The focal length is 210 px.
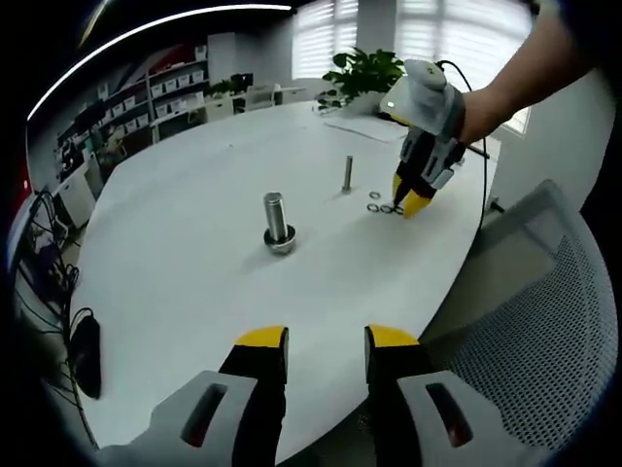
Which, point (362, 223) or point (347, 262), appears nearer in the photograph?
point (347, 262)

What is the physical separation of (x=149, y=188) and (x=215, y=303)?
0.399 meters

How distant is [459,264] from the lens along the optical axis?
0.217 meters

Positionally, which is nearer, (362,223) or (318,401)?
(318,401)

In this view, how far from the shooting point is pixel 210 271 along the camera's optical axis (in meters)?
0.203

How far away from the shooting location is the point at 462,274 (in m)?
0.206

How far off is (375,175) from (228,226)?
0.886ft

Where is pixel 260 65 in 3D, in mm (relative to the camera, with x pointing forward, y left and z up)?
(3286, 1404, 3845)

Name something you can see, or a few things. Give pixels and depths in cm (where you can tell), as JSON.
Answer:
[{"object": "potted plant", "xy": [366, 74], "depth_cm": 70.8}, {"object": "thinner stud", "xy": [348, 174], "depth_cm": 29.8}, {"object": "thick threaded stud", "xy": [277, 223], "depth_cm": 20.1}, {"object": "white round tabletop", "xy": [185, 282], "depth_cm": 19.0}, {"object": "mesh chair", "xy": [544, 331]}]

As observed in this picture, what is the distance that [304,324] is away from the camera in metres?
0.169

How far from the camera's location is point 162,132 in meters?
2.908

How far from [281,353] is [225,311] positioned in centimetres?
11.9

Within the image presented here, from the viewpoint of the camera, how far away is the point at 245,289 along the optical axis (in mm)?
191

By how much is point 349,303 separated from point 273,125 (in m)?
0.673

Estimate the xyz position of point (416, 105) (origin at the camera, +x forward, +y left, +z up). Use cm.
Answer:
(15.5, -9.0, 12.7)

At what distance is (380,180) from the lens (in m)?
0.355

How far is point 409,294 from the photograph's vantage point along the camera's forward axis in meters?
0.191

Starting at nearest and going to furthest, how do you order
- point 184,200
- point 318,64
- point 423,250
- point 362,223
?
1. point 423,250
2. point 362,223
3. point 184,200
4. point 318,64
